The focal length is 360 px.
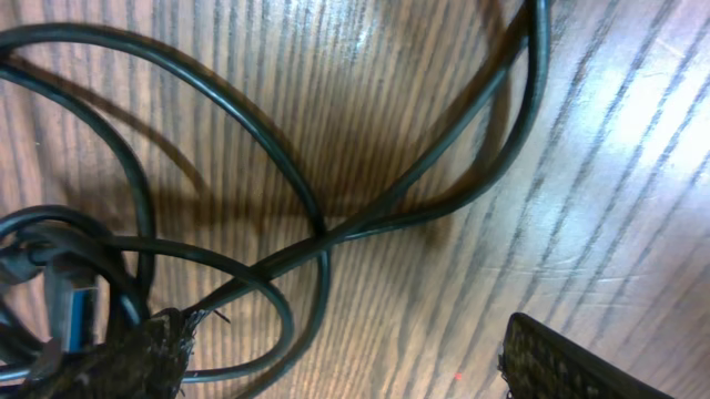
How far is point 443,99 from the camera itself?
0.328ft

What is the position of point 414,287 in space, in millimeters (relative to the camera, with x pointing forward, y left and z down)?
(128, -22, 32)

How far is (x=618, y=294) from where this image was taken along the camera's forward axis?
122 mm

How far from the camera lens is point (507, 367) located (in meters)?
0.09

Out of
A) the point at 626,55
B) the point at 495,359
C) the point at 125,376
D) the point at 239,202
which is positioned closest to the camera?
the point at 125,376

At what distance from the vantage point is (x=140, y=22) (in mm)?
98

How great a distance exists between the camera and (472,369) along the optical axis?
143mm

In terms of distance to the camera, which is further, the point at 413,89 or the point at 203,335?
the point at 203,335

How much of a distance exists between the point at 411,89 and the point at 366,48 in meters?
0.02

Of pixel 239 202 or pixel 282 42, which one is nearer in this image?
pixel 282 42

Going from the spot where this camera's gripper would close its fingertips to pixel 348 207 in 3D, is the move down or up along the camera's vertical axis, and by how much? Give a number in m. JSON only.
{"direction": "up", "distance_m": 0.032}

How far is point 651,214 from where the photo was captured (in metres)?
0.11

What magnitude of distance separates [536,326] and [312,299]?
7.9 cm

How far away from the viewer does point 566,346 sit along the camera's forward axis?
0.07 metres

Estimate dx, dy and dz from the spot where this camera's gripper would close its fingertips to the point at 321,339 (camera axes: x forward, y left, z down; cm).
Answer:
(4.9, 1.2, 2.2)

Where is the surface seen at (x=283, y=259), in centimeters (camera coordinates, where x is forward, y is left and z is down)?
(11.9, 2.3, 2.1)

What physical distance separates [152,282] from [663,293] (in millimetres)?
180

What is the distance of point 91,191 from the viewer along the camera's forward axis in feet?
0.40

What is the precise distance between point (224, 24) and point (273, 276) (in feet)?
0.25

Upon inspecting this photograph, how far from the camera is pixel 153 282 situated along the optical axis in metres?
0.14

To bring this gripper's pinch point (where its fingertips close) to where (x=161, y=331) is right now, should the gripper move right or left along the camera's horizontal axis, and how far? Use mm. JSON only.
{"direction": "left", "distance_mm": 42}

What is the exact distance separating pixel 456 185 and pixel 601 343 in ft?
0.28

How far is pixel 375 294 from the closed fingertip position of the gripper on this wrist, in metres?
0.04

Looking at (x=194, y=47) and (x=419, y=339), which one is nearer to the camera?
(x=194, y=47)

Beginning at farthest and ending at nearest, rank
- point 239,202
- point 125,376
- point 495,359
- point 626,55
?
point 495,359, point 239,202, point 626,55, point 125,376

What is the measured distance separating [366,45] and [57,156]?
108 millimetres

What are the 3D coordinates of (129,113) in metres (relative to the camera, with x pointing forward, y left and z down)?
(0.110, 0.069, -0.026)
